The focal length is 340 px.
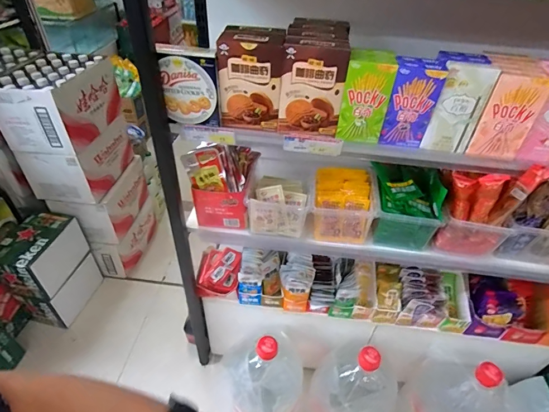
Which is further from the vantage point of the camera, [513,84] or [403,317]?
[403,317]

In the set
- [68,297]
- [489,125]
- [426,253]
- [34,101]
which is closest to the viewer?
[489,125]

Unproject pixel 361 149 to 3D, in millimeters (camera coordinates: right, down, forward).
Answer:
(172, -112, 671)

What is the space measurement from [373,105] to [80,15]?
2.286 meters

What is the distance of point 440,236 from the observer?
821mm

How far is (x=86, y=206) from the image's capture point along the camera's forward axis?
53.27 inches

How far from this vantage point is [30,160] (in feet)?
4.007

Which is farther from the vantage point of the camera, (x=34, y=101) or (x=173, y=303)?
(x=173, y=303)

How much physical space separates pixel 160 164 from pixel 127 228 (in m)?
0.902

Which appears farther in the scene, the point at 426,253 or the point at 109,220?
the point at 109,220

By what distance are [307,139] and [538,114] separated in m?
0.398

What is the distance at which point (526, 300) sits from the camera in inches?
41.00

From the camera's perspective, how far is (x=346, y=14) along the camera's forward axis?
36.85 inches

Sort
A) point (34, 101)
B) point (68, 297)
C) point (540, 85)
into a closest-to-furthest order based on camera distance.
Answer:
1. point (540, 85)
2. point (34, 101)
3. point (68, 297)

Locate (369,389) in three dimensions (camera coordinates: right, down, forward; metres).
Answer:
(0.268, 0.521, 0.965)

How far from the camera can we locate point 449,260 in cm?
89.2

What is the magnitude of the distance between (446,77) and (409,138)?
124 millimetres

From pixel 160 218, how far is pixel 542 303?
5.631 feet

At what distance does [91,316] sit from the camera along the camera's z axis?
1.480 m

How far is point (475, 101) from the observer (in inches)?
23.40

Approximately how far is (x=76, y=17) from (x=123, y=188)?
1372 millimetres

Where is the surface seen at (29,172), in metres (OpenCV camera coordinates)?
(-0.911, -0.125, 1.265)

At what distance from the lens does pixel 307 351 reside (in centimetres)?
125.6
